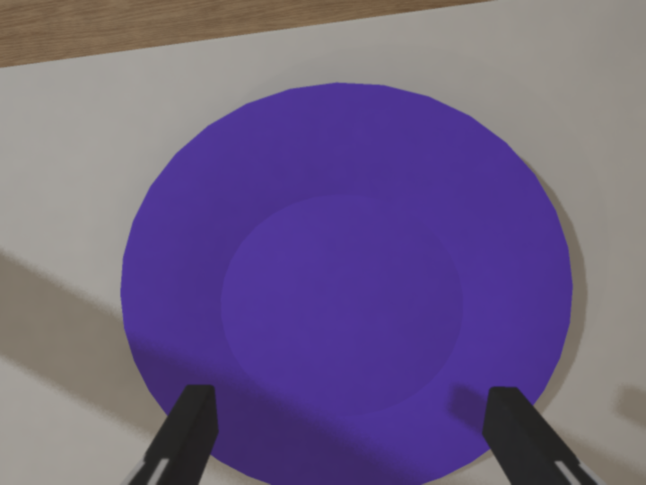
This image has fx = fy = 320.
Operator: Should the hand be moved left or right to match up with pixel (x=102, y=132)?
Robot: left
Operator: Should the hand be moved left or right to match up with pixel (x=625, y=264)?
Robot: right
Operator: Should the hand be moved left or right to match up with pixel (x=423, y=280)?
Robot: right
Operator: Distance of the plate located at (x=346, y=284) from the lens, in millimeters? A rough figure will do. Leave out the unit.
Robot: 199
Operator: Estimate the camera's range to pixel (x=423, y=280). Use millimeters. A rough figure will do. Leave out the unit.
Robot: 197
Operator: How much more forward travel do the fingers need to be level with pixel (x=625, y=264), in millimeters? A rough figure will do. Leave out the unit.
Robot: 97
